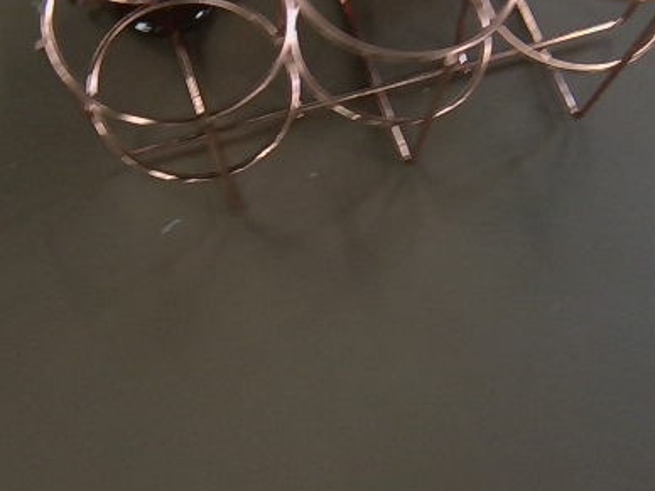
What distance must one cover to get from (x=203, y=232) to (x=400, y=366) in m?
0.12

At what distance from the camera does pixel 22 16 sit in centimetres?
43.6

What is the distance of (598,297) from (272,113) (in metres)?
0.19

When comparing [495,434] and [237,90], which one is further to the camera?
[237,90]

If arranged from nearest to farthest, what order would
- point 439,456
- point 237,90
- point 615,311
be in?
1. point 439,456
2. point 615,311
3. point 237,90

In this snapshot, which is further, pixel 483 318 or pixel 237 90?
pixel 237 90

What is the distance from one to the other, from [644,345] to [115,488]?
261 mm

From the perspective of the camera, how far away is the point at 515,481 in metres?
0.36

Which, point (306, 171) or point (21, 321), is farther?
point (306, 171)

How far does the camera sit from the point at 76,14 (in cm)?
43.8

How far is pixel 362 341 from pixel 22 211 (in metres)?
0.18

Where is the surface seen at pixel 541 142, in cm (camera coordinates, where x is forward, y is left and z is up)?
(42.3, -11.5, 5.6)

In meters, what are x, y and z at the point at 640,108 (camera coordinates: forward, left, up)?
(0.432, -0.172, 0.075)

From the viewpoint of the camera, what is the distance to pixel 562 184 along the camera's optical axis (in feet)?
1.36

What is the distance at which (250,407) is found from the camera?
0.37m

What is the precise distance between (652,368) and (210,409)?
0.21m

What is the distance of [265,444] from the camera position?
367 millimetres

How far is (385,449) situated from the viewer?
0.37m

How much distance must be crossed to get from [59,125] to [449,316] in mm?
227

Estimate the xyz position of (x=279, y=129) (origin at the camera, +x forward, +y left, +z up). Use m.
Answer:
(0.419, 0.026, 0.062)

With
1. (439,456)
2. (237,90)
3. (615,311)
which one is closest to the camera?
(439,456)

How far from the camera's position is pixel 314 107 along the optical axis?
42.1 centimetres

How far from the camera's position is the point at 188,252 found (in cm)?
39.6
